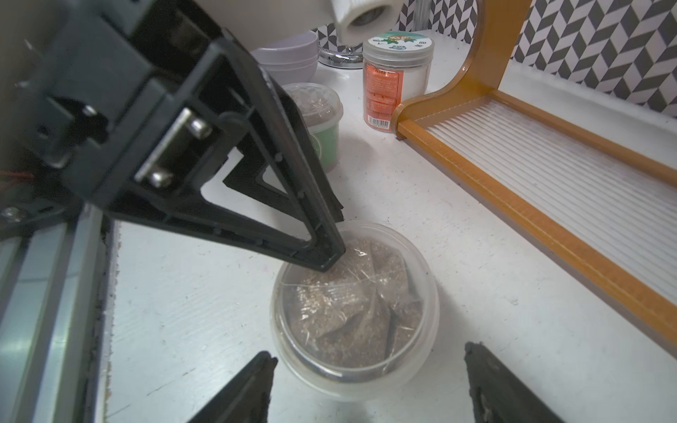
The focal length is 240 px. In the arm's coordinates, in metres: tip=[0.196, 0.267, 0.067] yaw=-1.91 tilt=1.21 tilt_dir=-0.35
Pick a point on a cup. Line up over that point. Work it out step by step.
Cup: at (351, 311)
Where the gripper would land: (362, 361)
Error right in the picture ~ -0.004 m
Error up in the picture ~ 0.019 m
Picture right, in the arm's axes = (cos(yaw), sin(yaw)) = (cos(-1.91), sin(-1.91)) = (-0.333, -0.943)
Picture up, in the arm's axes = (-sin(yaw), cos(yaw)) = (0.943, -0.333)
Move = error right * picture right + error up * picture up = -0.004 * (-0.333, -0.943) + 0.019 * (0.943, -0.333) = (0.019, -0.003) m
Goal = tip + move = (0.196, 0.267) + (0.019, -0.003) = (0.215, 0.264) m
Distance to move = sqrt(0.019**2 + (-0.003)**2) = 0.019 m
Already lined up (within 0.02 m)? 0.019 < 0.02, so yes
